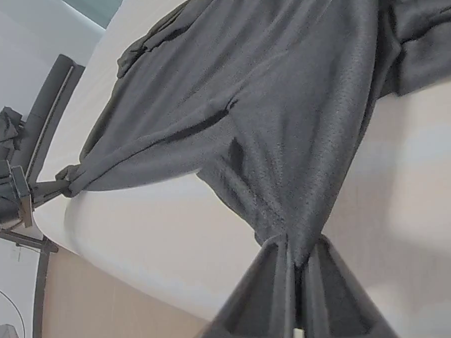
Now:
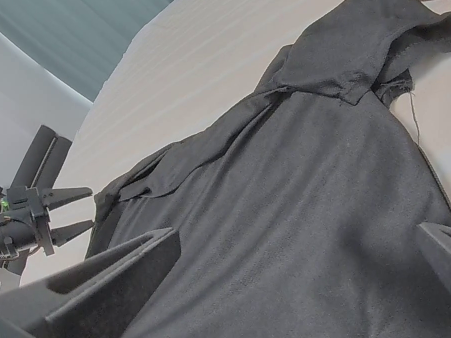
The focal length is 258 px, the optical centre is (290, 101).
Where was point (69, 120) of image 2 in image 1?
[85, 47]
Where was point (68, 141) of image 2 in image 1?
[82, 67]
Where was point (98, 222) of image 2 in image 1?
[120, 76]
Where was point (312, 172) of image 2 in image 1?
out of view
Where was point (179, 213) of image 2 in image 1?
[199, 29]
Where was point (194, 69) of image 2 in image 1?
out of view
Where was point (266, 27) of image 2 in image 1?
out of view
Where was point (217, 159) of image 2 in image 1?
out of view
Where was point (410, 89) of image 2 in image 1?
out of view
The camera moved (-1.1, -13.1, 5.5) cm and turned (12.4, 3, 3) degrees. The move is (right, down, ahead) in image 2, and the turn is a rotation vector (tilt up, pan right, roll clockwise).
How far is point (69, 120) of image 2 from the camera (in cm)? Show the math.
In image 1: (85, 47)
Lens distortion: too large to triangulate
Estimated depth ≈ 191.3 cm
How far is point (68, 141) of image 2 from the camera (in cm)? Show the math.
In image 1: (82, 67)
Lens distortion: too large to triangulate
Estimated depth ≈ 180.8 cm
